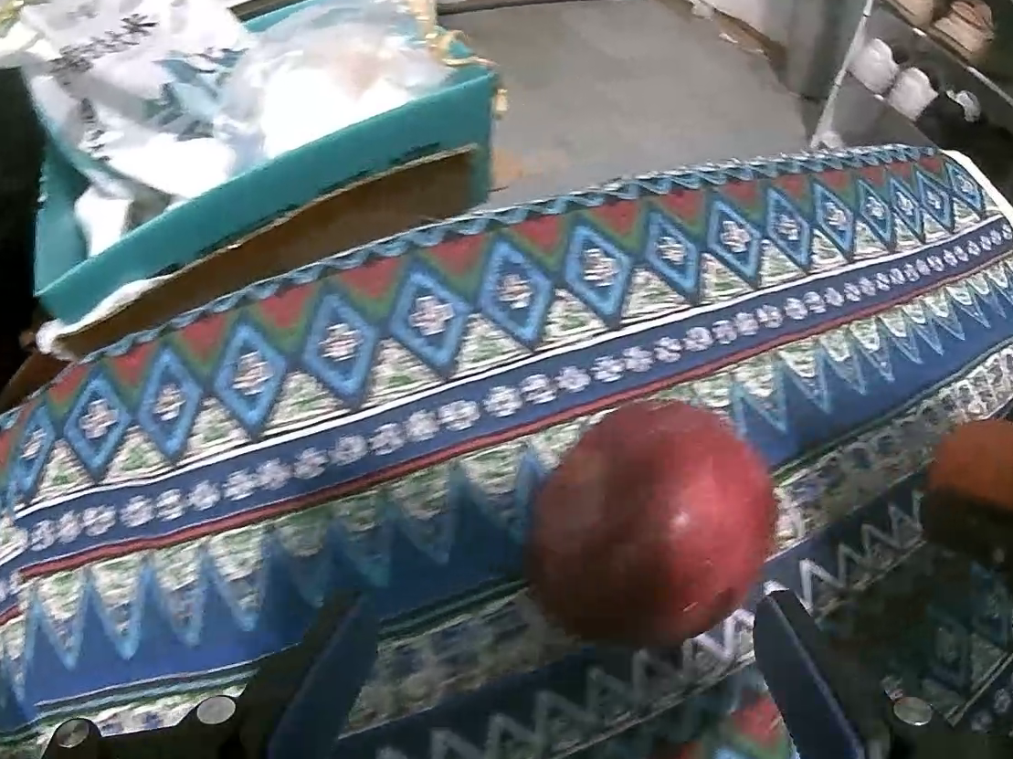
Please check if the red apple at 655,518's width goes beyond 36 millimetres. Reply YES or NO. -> YES
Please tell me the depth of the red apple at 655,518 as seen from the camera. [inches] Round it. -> 5 inches
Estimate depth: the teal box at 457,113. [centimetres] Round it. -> 33 centimetres
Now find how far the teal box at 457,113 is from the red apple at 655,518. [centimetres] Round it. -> 33 centimetres
